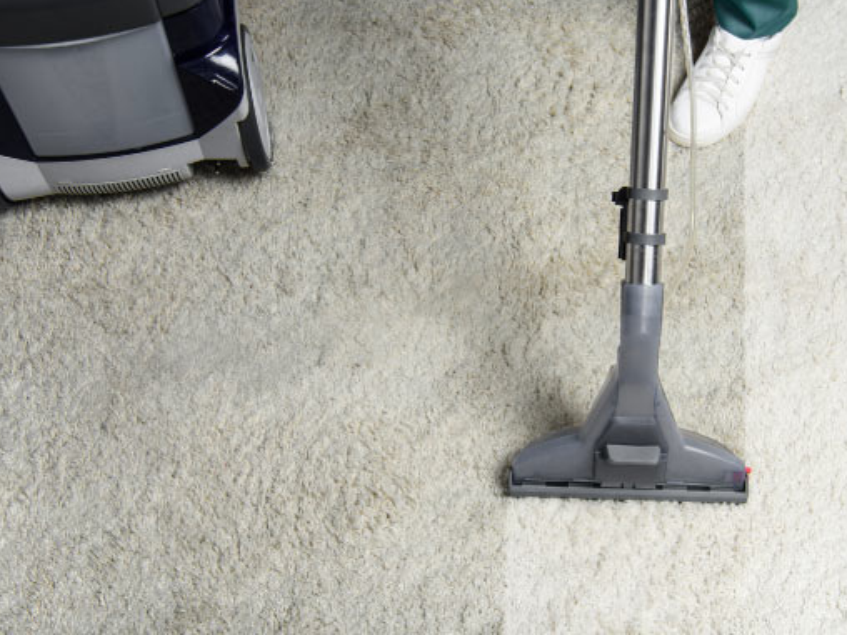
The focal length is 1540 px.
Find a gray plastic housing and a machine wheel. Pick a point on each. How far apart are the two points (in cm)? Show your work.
Gray plastic housing: pixel (631, 432), depth: about 152.0 cm
Machine wheel: pixel (255, 112), depth: about 173.3 cm
Difference across the image: about 53.0 cm
Depth difference = 173.3 - 152.0 = 21.3 cm
Straight-line distance = sqrt(difference across the image^2 + depth difference^2) = sqrt(53.0^2 + 21.3^2) = 57.1 cm
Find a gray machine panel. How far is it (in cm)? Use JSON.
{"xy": [94, 92], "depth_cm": 163.3}
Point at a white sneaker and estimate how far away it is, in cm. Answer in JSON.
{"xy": [722, 87], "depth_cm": 183.2}
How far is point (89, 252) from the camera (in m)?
1.756
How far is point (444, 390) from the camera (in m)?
1.664
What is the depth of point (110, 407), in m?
1.656
